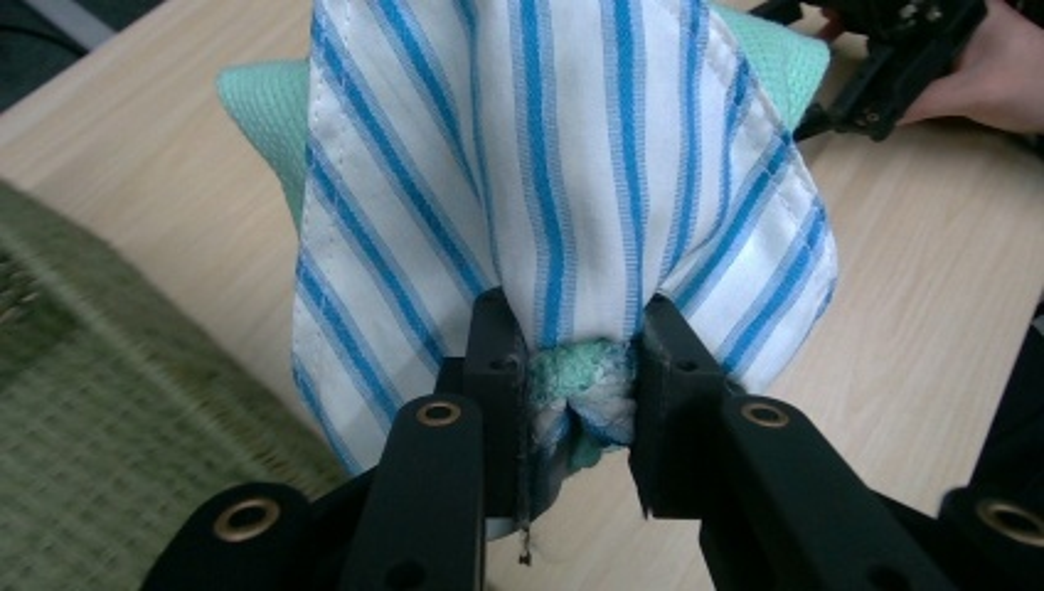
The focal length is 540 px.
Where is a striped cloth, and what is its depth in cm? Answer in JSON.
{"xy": [552, 153], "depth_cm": 8.2}
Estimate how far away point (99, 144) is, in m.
0.339
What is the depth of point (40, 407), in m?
0.274
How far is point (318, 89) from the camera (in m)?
0.098
